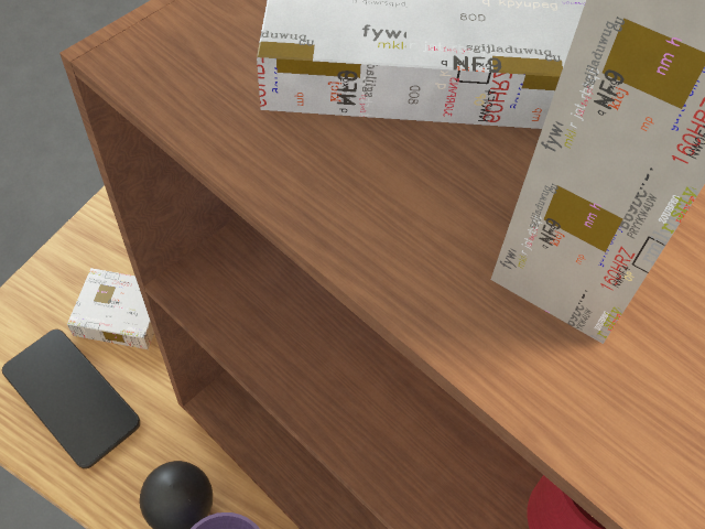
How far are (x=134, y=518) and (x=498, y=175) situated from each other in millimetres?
534

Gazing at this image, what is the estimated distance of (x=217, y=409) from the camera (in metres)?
0.808

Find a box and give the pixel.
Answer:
(111, 311)

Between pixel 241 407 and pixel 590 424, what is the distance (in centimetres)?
53.3

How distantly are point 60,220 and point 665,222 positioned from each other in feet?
6.375

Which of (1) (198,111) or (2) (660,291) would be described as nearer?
(2) (660,291)

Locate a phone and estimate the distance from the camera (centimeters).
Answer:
(71, 398), 80.9 centimeters

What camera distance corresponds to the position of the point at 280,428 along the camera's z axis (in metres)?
0.800

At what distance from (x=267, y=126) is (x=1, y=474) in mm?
1514

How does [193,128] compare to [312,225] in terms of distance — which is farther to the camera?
[193,128]

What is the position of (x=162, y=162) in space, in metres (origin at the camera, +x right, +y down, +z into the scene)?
(-0.129, -0.069, 0.542)

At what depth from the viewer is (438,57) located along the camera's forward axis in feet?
1.269

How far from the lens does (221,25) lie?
1.473 ft

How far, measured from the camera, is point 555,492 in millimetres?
472

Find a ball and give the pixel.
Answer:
(175, 496)

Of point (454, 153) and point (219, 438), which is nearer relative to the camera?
point (454, 153)

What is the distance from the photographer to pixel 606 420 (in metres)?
0.327

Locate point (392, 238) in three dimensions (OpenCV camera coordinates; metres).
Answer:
(0.018, -0.012, 0.372)

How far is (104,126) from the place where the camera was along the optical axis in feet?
1.568

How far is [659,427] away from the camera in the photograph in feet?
1.071
